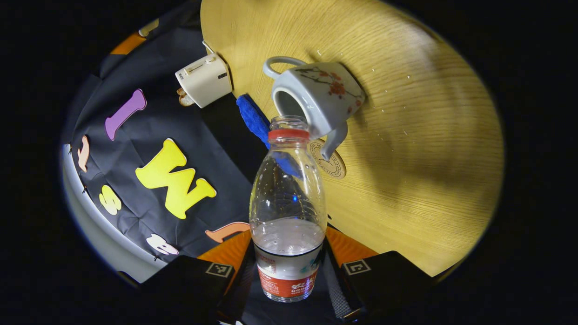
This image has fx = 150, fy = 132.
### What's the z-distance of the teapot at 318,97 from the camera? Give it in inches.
Somewhere near 3.3 inches.

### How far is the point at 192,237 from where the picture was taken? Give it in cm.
Depth: 57.2 centimetres.

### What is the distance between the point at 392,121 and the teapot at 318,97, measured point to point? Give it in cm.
Estimated: 7.2 centimetres.

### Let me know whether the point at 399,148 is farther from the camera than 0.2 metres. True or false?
False

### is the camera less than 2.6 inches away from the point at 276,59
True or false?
False

